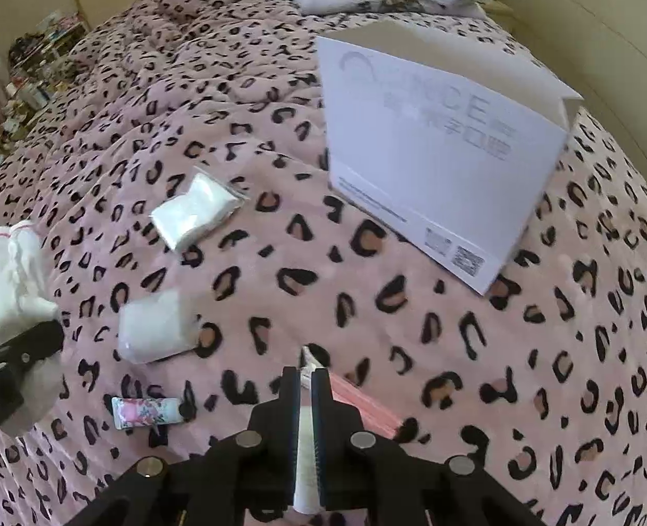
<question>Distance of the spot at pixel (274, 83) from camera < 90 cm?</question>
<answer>Yep</answer>
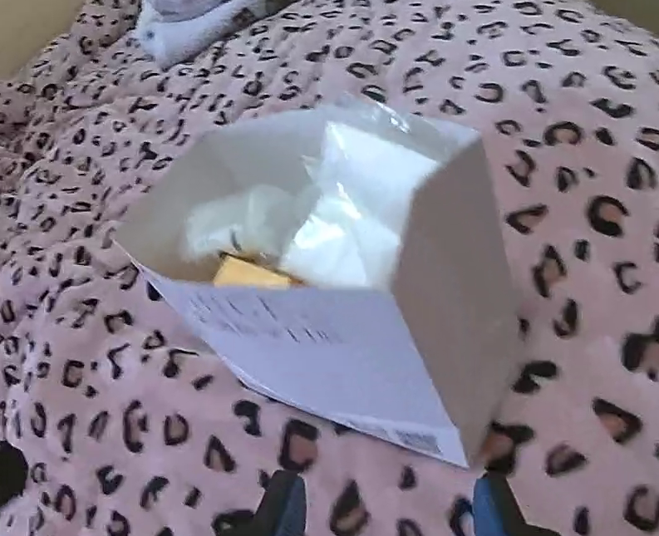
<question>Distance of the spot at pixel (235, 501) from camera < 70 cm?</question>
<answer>Yep</answer>
